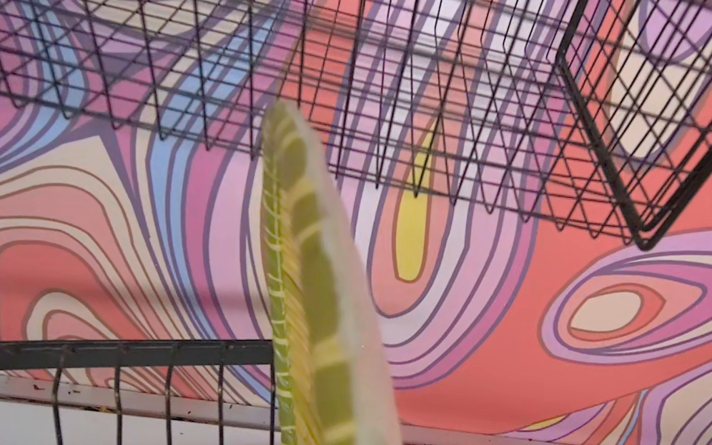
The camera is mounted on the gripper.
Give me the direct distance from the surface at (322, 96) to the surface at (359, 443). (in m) About 0.304 m apart.
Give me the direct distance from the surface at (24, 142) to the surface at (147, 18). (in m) About 0.135 m apart.
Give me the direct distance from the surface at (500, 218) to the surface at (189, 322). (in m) About 0.295 m apart.
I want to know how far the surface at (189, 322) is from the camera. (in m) Estimated at 0.458 m.
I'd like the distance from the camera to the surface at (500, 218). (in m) Depth: 0.384 m.
